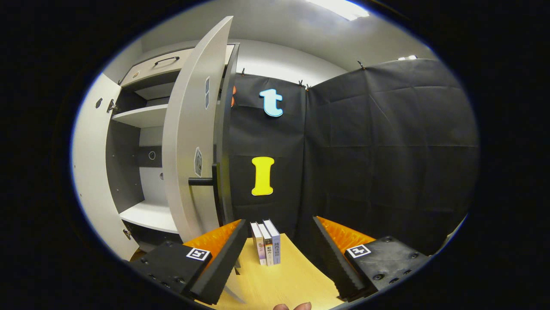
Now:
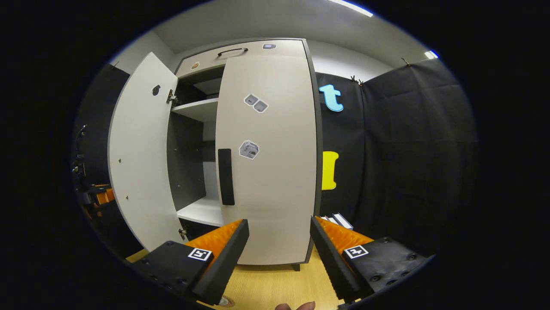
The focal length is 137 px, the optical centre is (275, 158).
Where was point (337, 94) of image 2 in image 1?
[279, 98]
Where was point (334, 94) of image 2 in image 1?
[276, 98]
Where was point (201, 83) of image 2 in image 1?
[141, 90]
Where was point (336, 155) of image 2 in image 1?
[271, 160]
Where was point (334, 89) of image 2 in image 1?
[275, 94]
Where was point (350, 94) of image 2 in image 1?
[294, 99]
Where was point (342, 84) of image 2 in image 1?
[286, 89]
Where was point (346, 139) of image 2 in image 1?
[284, 144]
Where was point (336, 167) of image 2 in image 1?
[271, 172]
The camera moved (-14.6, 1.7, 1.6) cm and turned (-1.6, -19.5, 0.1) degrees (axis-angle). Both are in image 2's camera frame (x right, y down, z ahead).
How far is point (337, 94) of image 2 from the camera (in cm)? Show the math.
Same point in image 1: (279, 98)
Lens distortion: too large to triangulate
Depth ≈ 96.3 cm
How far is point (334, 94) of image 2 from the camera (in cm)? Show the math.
Same point in image 1: (276, 98)
Lens distortion: too large to triangulate
Depth ≈ 95.6 cm
